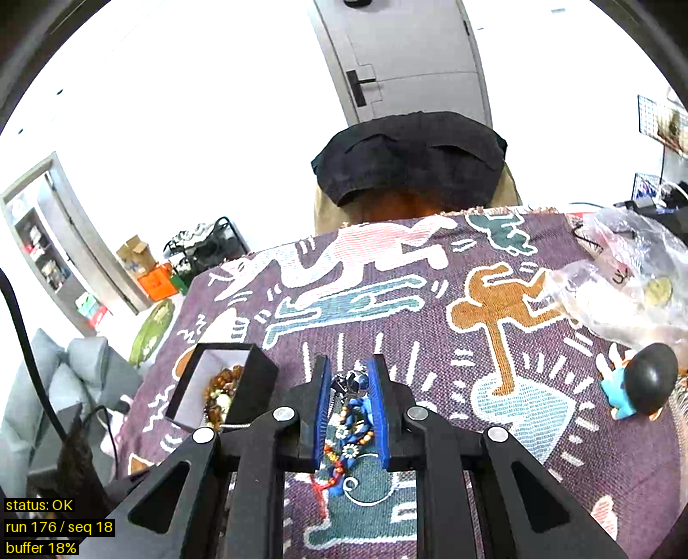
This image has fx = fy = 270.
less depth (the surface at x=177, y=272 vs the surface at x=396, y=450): the surface at x=396, y=450
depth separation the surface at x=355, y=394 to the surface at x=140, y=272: 187.7 cm
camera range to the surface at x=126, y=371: 112.8 cm
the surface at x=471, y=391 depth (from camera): 22.9 cm
